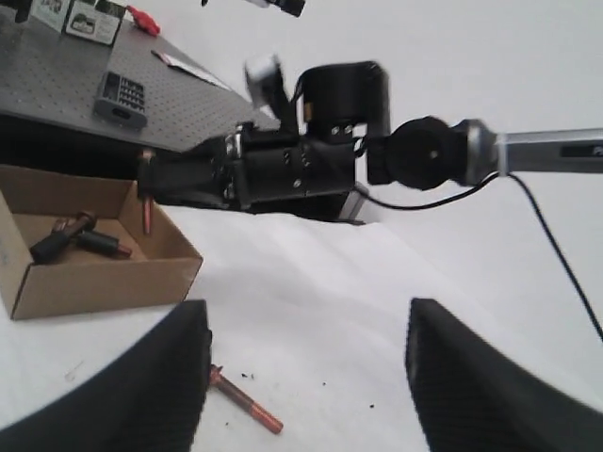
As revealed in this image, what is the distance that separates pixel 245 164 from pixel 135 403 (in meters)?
0.30

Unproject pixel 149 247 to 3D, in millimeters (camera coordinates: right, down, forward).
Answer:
(-156, 42, 475)

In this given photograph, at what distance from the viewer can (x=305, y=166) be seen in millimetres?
376

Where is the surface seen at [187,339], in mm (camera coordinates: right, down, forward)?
(-25, 29, 101)

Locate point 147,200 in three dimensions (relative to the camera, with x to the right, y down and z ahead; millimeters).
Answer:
(-129, -5, 389)

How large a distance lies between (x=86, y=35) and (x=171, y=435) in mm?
974

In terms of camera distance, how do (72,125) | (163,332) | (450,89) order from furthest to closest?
(450,89)
(72,125)
(163,332)

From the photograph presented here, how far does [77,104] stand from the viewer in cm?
61.2

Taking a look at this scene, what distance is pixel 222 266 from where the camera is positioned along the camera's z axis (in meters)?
0.54

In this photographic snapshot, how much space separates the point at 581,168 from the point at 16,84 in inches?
23.89

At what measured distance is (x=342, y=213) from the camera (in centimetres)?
99.0

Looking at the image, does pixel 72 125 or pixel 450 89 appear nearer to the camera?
pixel 72 125

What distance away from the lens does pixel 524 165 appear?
0.37 meters

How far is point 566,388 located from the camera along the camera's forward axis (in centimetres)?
68.1

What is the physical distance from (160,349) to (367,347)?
47.1 centimetres

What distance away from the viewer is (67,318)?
14.17 inches

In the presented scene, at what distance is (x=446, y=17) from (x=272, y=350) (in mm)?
741

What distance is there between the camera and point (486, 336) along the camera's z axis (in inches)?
28.50

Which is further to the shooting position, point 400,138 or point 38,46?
point 38,46

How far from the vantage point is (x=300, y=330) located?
0.50 meters

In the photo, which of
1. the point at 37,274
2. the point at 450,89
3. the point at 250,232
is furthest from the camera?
the point at 450,89

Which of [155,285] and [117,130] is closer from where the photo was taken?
[155,285]

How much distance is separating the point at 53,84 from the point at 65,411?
0.67 metres
